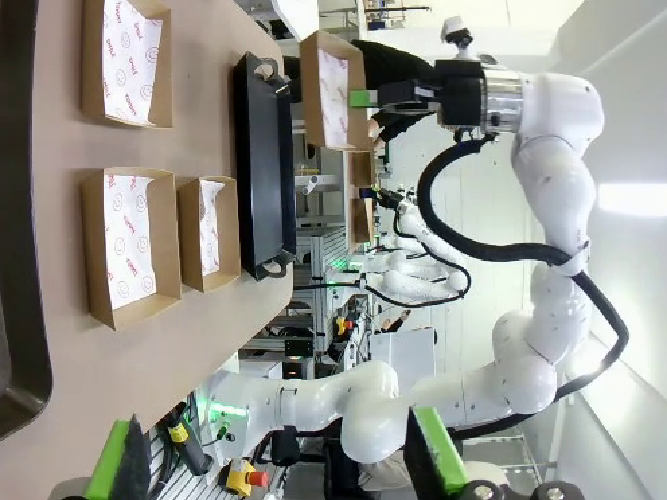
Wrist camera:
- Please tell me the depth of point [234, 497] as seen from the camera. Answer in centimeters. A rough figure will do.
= 110
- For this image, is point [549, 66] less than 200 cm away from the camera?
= nope
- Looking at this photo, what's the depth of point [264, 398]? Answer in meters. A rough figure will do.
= 0.99
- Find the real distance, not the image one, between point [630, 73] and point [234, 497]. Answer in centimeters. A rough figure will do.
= 322
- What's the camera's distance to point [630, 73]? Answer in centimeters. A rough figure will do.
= 264
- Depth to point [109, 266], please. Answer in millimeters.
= 434
